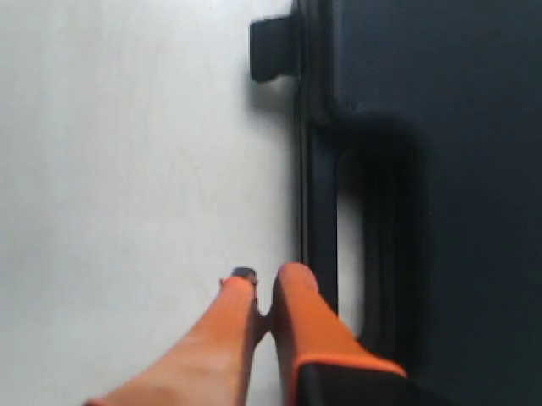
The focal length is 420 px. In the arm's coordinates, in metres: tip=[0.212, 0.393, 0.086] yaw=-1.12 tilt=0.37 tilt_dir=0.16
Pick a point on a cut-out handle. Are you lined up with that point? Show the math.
Cut-out handle: pixel (318, 216)
Where the gripper would land: (245, 248)
Error right in the image: about 0.027 m
Error up in the image: about 0.020 m
Image right, in the arm's axes = (cos(yaw), sin(yaw)) = (cos(-1.12), sin(-1.12)) = (0.436, -0.900)
Image up, in the arm's axes = (-sin(yaw), cos(yaw)) = (0.900, 0.436)
Move = error right * image right + error up * image up = 0.027 * (0.436, -0.900) + 0.020 * (0.900, 0.436) = (0.030, -0.016) m
Target = tip + move = (0.212, 0.393) + (0.030, -0.016) = (0.242, 0.377) m
Length of the move = sqrt(0.030^2 + (-0.016)^2) = 0.034 m
Lined up (within 0.02 m)? 0.034 >= 0.02, so no
